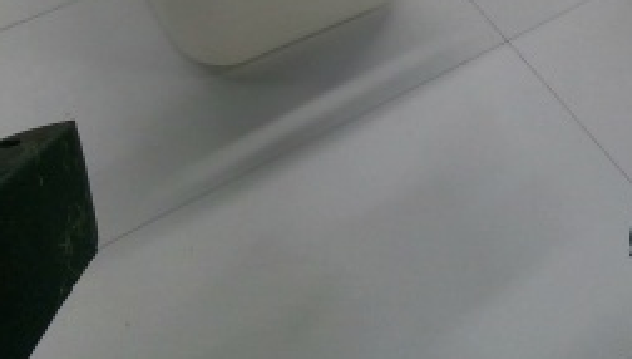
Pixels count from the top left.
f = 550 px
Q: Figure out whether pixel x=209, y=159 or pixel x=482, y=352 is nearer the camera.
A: pixel x=482, y=352
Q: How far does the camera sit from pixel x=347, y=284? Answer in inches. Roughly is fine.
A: 6
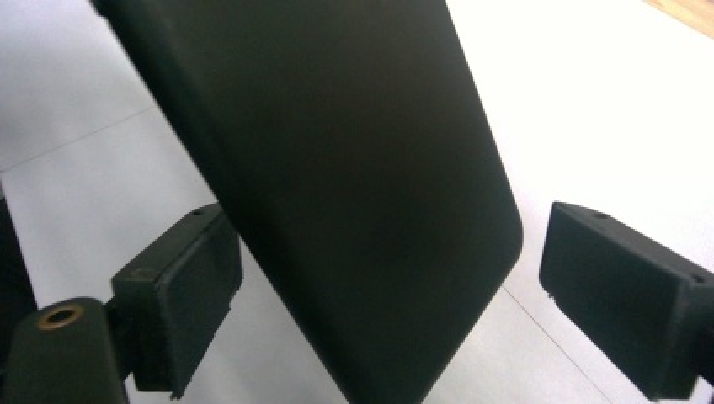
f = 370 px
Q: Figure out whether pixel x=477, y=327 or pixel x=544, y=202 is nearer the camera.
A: pixel x=477, y=327
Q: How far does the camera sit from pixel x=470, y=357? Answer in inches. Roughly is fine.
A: 7
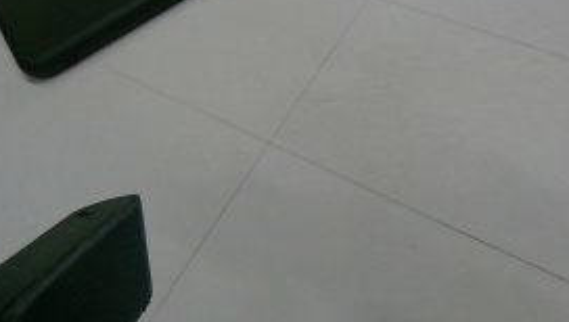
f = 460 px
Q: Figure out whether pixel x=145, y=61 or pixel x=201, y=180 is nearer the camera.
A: pixel x=201, y=180
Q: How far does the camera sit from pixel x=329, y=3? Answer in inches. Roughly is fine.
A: 9
